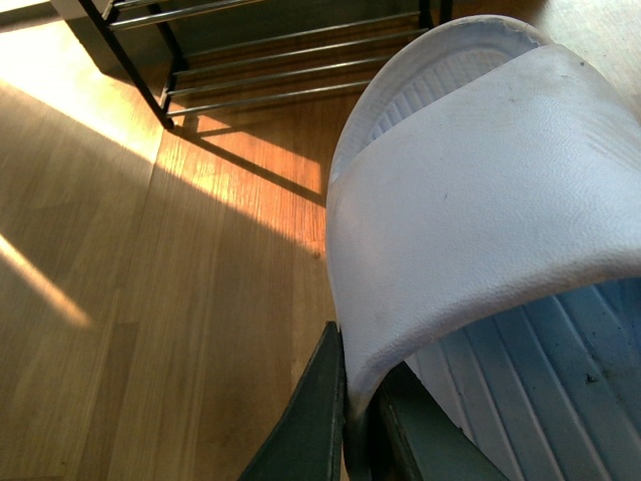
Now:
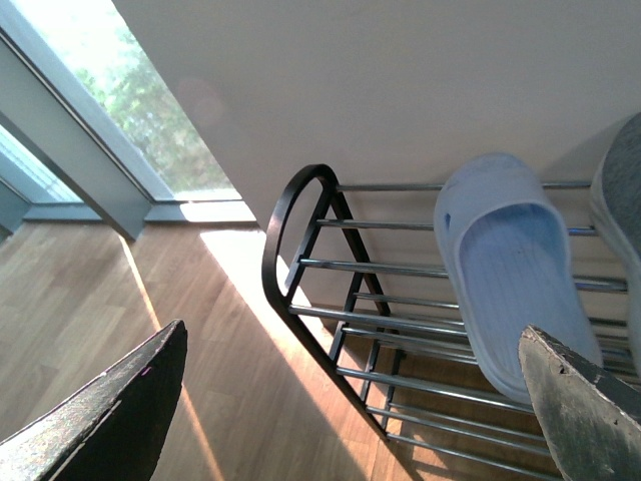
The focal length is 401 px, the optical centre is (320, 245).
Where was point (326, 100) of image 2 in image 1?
out of view
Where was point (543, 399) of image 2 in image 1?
on the gripper
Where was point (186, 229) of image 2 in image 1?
out of view
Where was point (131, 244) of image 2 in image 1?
out of view
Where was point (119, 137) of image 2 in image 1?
out of view
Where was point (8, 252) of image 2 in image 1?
out of view
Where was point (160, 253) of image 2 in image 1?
out of view
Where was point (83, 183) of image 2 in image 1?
out of view
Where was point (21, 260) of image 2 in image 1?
out of view
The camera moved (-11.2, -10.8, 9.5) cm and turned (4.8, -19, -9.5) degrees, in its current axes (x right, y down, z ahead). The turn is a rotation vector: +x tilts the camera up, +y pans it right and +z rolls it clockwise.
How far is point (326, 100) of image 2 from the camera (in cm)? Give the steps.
Same point in image 1: out of view, so can't triangulate
Depth ≈ 41.4 cm
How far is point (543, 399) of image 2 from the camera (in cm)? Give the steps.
Same point in image 1: it moves with the camera, so can't triangulate
Depth ≈ 8.9 cm
